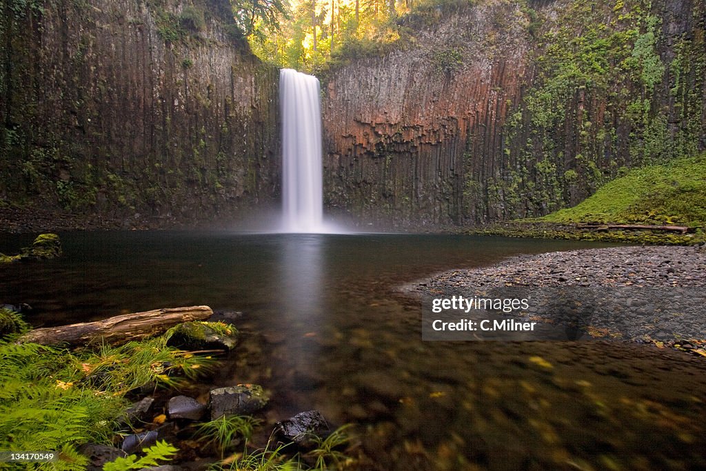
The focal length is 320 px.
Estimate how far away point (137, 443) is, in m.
1.86
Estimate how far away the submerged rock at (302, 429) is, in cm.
205.3
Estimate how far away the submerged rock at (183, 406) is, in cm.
219.3
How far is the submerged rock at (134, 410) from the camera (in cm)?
213.5
